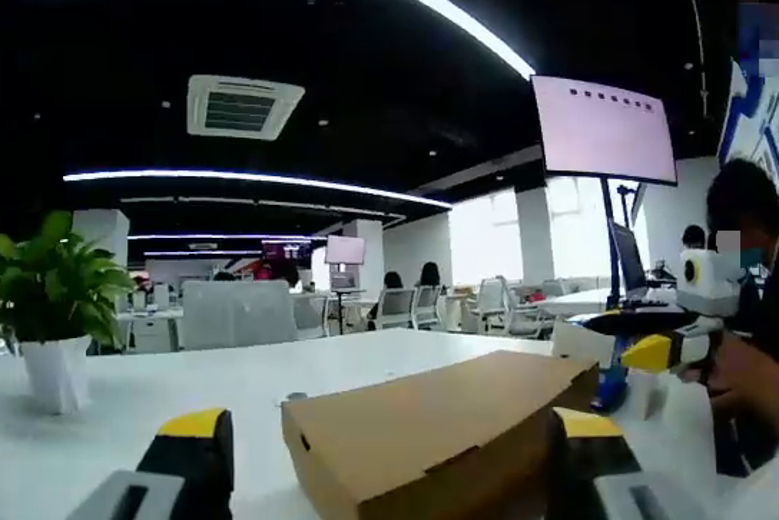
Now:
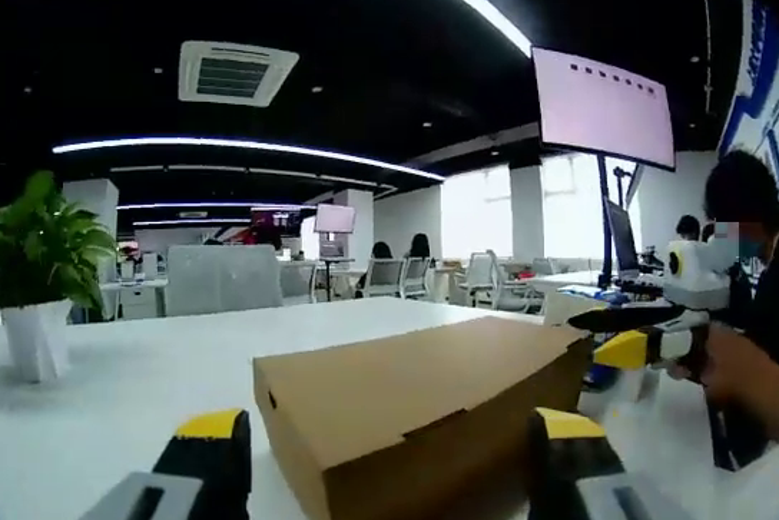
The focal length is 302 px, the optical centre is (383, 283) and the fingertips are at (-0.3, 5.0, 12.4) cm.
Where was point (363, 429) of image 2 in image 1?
[395, 468]
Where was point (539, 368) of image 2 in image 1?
[547, 403]
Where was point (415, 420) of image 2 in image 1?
[435, 456]
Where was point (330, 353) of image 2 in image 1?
[357, 394]
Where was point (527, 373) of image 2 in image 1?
[537, 408]
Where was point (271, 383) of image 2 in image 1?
[302, 426]
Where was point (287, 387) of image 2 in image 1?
[317, 429]
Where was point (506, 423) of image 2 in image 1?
[518, 455]
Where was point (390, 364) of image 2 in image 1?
[413, 406]
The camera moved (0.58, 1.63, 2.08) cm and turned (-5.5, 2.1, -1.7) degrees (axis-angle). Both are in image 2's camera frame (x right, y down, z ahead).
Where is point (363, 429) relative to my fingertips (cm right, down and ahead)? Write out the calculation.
Match in image 1: (395, 468)
Lens distortion: too large to triangulate
Estimated depth ≈ 12.7 cm
Right of the camera ≈ -0.9 cm
Down from the camera ≈ 6.7 cm
Offset = (right, down, depth) − fingertips = (-0.9, 6.7, 12.7) − (-0.3, 5.0, 12.4) = (-0.6, 1.7, 0.3) cm
Would closing now pinch that exact spot? maybe
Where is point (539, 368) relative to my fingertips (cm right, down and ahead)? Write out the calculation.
Match in image 1: (547, 403)
Lens distortion: too large to triangulate
Estimated depth ≈ 18.2 cm
Right of the camera ≈ 10.7 cm
Down from the camera ≈ 5.9 cm
Offset = (right, down, depth) − fingertips = (10.7, 5.9, 18.2) − (-0.3, 5.0, 12.4) = (11.0, 0.9, 5.8) cm
Would closing now pinch that exact spot? no
